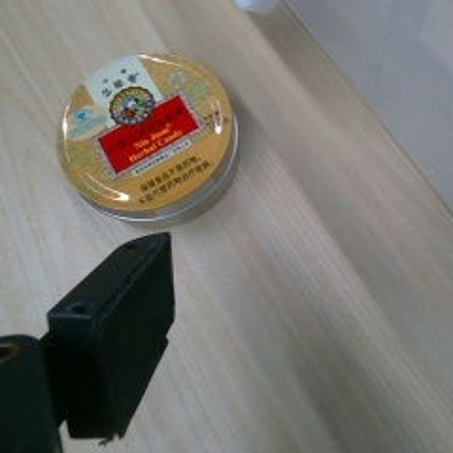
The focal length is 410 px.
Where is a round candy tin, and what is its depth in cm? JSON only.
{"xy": [148, 136], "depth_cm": 15.8}
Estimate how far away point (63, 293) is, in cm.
16.6
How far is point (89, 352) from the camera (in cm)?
6.4
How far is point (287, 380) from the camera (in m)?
0.153
